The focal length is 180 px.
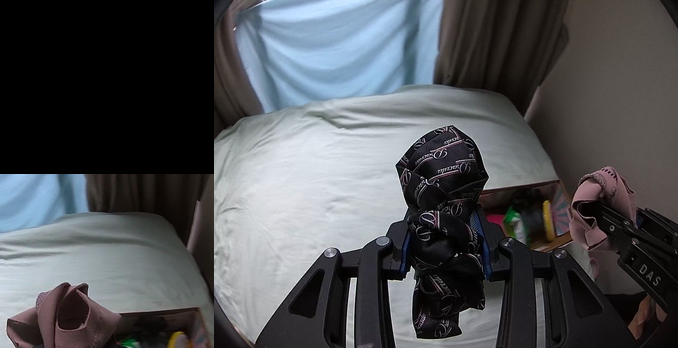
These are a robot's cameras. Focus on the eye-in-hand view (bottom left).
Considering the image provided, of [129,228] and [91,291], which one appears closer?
[91,291]

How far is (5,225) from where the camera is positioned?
100.2cm

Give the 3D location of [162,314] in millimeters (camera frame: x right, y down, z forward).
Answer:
(122, 111, 368)

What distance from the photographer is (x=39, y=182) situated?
87.6cm

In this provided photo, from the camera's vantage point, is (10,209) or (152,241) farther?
(10,209)

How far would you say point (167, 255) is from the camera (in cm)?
62.1

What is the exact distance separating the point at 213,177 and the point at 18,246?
86.5 centimetres

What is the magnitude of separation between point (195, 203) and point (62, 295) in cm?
84.1

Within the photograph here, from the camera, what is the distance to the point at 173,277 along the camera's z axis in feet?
1.824

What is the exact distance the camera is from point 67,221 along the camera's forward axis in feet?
2.426

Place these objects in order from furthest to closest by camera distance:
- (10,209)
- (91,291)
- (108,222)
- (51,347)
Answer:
(10,209), (108,222), (91,291), (51,347)

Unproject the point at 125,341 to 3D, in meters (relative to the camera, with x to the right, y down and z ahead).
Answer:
(0.042, 0.165, 0.350)

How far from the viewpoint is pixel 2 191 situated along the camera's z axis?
0.857 metres

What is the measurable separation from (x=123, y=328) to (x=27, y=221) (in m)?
0.904

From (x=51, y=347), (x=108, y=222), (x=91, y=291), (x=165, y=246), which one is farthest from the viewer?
(x=108, y=222)

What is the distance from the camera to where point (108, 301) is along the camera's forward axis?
19.96 inches

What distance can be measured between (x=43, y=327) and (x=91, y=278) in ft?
1.595

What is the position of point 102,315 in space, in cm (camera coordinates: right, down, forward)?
(-0.2, 2.9, 9.6)

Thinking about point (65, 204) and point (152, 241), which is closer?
point (152, 241)

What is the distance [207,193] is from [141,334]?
669mm

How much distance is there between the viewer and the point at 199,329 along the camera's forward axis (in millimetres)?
348

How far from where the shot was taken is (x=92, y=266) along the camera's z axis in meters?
0.604

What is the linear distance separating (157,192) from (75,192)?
44.0cm
